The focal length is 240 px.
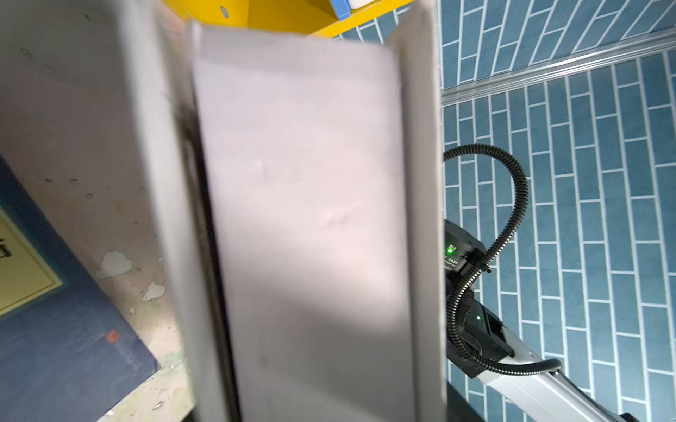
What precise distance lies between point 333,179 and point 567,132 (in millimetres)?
836

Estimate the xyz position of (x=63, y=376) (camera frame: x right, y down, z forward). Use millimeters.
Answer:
(-155, 79, 137)

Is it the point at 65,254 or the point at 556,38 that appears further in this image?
the point at 556,38

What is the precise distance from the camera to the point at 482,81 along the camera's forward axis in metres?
0.67

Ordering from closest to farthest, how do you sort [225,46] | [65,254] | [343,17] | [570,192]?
[225,46], [65,254], [343,17], [570,192]

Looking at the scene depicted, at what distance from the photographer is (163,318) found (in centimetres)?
20.2

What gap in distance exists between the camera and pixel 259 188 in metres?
0.06

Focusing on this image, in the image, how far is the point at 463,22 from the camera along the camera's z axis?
0.51 meters

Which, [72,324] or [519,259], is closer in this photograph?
[72,324]

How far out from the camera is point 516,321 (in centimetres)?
59.7

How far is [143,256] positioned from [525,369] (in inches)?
14.64

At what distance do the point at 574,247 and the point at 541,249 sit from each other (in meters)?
0.06

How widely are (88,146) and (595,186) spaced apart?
89.3cm

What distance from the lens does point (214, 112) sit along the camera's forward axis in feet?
0.17

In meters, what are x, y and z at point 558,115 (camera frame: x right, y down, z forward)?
(0.590, -0.277, 0.608)

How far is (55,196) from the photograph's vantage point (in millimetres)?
148

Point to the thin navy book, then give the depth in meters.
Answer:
(66,347), 0.139 meters

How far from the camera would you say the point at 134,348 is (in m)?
0.16
